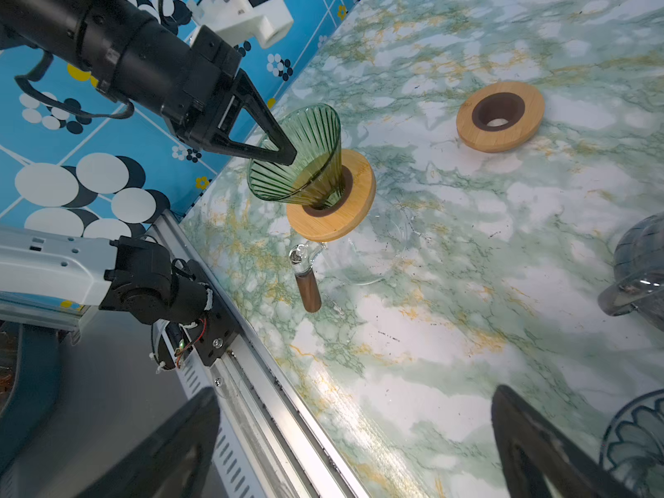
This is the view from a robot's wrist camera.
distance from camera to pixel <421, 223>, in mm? 354mm.
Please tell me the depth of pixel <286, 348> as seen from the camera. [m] 0.379m.
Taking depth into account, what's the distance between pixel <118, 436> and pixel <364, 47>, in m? 0.787m.
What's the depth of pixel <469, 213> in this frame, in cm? 32.7cm.
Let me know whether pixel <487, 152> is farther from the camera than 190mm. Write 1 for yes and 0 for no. 1
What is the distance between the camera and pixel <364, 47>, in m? 0.574m.
